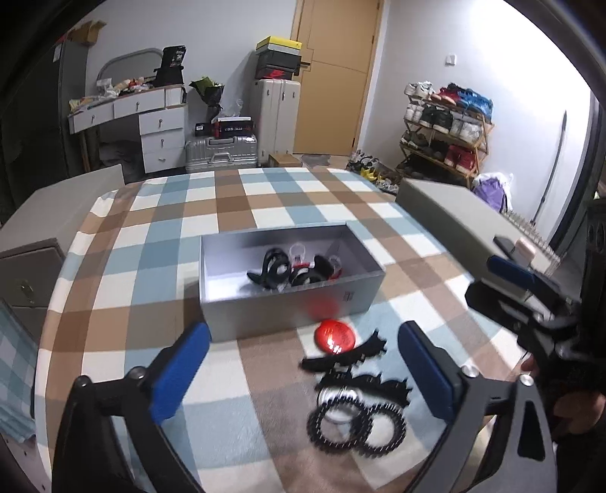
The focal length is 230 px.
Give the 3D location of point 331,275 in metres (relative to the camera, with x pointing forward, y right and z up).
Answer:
(0.262, 0.032, -0.018)

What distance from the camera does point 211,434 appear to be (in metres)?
0.141

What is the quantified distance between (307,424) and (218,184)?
0.490 meters

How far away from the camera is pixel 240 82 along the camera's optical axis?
153.0 cm

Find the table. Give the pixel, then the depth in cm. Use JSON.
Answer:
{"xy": [242, 197], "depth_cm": 44.4}

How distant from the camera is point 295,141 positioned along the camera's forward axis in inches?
83.52

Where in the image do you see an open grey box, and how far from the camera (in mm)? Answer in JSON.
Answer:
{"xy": [287, 303], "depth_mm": 204}

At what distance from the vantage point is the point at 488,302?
0.321 feet

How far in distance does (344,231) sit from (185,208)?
11.78 inches

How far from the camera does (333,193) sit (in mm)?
510

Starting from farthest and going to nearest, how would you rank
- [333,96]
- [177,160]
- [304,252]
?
[333,96], [177,160], [304,252]

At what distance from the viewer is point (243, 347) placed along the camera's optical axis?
0.213 meters

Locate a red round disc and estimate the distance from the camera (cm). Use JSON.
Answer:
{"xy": [335, 336], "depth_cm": 22.9}

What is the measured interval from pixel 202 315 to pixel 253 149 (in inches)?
54.42

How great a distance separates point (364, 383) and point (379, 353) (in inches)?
1.87

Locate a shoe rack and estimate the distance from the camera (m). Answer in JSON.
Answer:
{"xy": [447, 129], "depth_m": 1.113}

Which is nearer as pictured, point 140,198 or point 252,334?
point 252,334

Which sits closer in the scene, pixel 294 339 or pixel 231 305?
pixel 231 305

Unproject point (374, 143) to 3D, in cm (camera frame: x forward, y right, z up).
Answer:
(217.3, 75.3, 121.9)

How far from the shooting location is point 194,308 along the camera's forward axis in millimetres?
238

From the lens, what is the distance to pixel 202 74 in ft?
4.404
